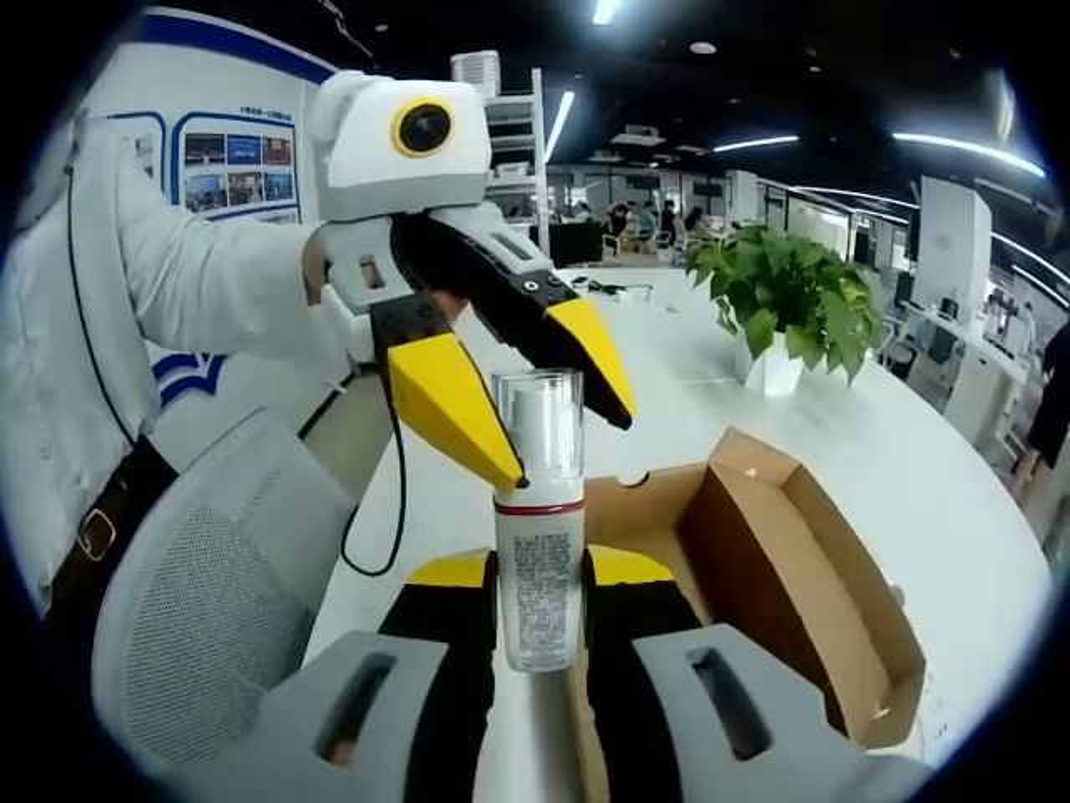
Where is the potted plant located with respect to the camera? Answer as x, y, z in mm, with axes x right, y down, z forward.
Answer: 388, -143, 419
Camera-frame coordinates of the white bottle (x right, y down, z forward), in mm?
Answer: 1, 2, 104
